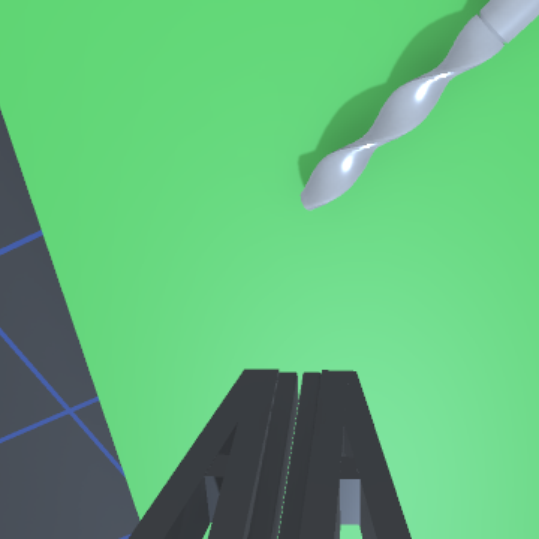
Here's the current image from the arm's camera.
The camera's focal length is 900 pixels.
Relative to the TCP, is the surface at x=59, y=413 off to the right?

no

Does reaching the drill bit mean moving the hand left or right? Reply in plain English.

Right, I think.

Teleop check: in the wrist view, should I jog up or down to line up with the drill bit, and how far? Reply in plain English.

Moving 0.9 inches up aligns it.

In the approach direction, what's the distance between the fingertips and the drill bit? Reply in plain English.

I'd say 1.4 inches.

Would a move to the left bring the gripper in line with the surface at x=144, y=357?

yes

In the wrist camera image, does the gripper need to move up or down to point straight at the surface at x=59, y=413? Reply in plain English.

Down, in its own frame.

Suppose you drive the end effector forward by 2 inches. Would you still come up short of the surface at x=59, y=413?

no

